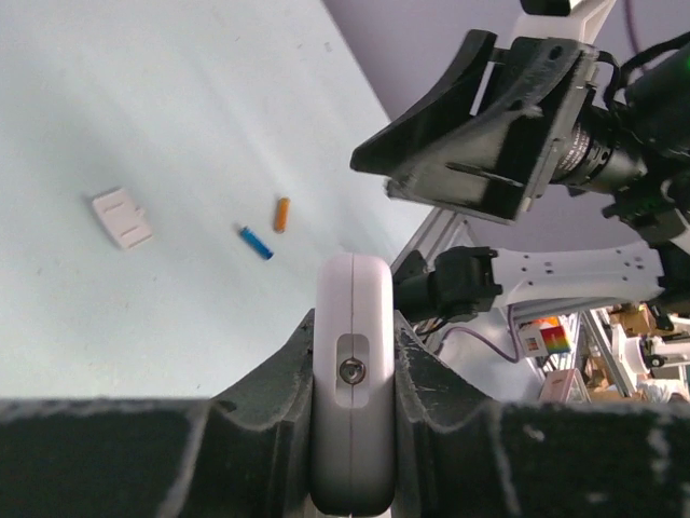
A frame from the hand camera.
which is deeper the spot at pixel (233, 132) or the spot at pixel (550, 378)
Answer in JSON.
Answer:
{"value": "spot at pixel (550, 378)"}
Please report the distance between the lens and the spot at pixel (339, 434). In centimeters, please. Answer in JSON.
Answer:
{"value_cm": 9}
Camera distance of the spot at pixel (22, 339) in centimeters? Answer in JSON.
Answer:
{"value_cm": 33}
How far does the spot at pixel (550, 378) sit from the spot at pixel (233, 132) in centimeters? Answer in JSON.
Answer:
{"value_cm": 82}
Tell me how far into the scene the spot at pixel (510, 93) sits, measured from the camera. In centimeters, please. Answer in JSON.
Answer:
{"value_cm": 24}
